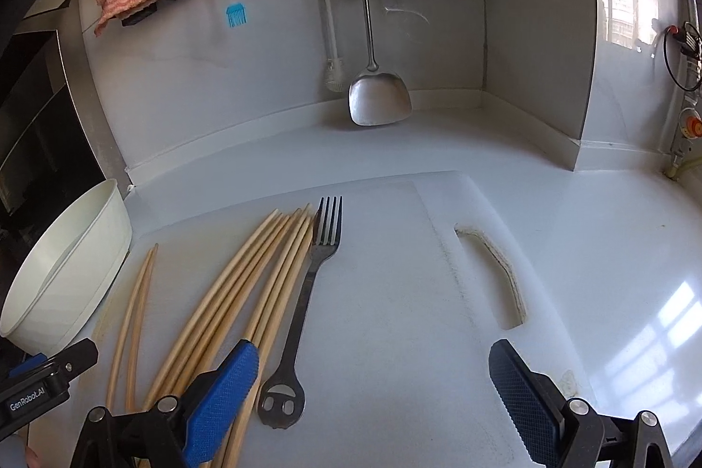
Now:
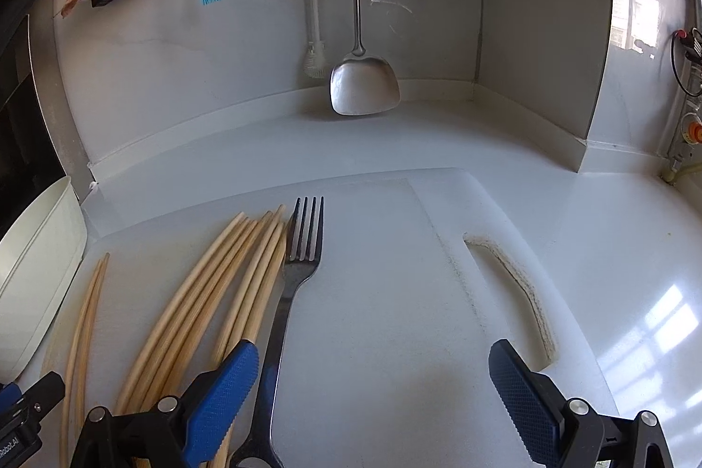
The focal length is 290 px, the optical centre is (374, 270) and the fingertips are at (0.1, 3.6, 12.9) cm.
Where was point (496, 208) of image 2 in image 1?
[486, 202]
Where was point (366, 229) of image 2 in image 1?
[376, 221]
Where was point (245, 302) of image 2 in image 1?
[278, 280]
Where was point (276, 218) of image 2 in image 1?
[304, 213]
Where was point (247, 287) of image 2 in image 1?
[279, 269]
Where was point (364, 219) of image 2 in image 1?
[375, 214]
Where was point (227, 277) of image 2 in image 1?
[265, 259]
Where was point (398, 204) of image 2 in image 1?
[403, 202]
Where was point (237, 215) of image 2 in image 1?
[273, 211]
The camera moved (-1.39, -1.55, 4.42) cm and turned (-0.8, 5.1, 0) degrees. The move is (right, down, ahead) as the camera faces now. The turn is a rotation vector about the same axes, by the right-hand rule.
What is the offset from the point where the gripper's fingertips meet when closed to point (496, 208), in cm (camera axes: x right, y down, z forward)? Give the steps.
Match in image 1: (486, 202)
Lens distortion: small
Without the rotation = (486, 202) rotated by (0.8, -5.1, 0) degrees = (458, 200)
Shift in x = 458 - 496 = -38 px
Pixels from centre = 458 - 374 = 84 px
Depth = (focal length * move right - pixels from centre * move ahead) / shift = (290 * (-1.39) - 84 * 4.42) / (-38) = (-403.1 - 371.28) / (-38) = -774.38 / (-38) = 20.4 cm
Right of the camera: about 9.4 cm
Down from the camera: about -4.8 cm
From the fingertips = (right, down, depth) - fingertips = (9.4, -4.8, 20.4) - (0.1, 3.6, 12.9) = (9.3, -8.4, 7.5) cm
Would closing now pinch that exact spot? no
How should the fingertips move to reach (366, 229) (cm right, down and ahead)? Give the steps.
Match in image 1: (376, 221)
Lens distortion: small
Without the rotation = (376, 221) rotated by (0.8, -5.1, 0) degrees = (350, 217)
Shift in x = 350 - 366 = -16 px
Pixels from centre = 350 - 374 = -24 px
Depth = (focal length * move right - pixels from centre * move ahead) / shift = (290 * (-1.39) - (-24) * 4.42) / (-16) = (-403.1 - (-106.08)) / (-16) = -297.02 / (-16) = 18.6 cm
Right of the camera = (x - centre x) * depth / focal length = (366 - 374) * 18.6 / 290 = -0.5 cm
Down from the camera = (y - centre y) * depth / focal length = (229 - 270) * 18.6 / 290 = -2.6 cm
From the fingertips = (right, down, depth) - fingertips = (-0.5, -2.6, 18.6) - (0.1, 3.6, 12.9) = (-0.6, -6.2, 5.7) cm
Would closing now pinch that exact spot? no
